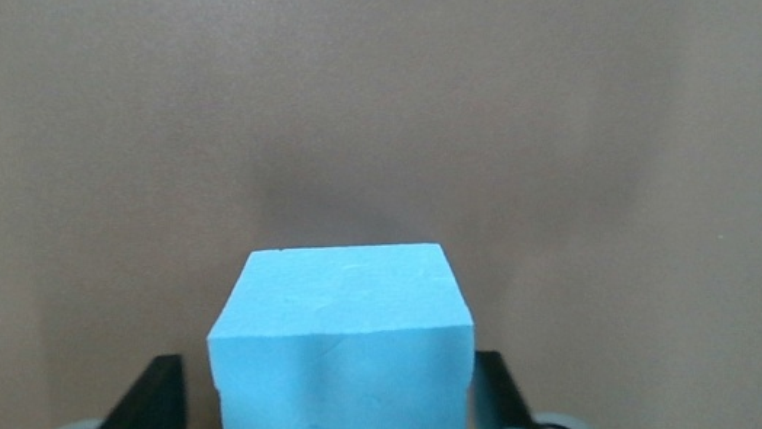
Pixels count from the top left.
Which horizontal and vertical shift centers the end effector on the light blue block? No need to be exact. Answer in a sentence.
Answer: Slide 5 millimetres right and 26 millimetres up.
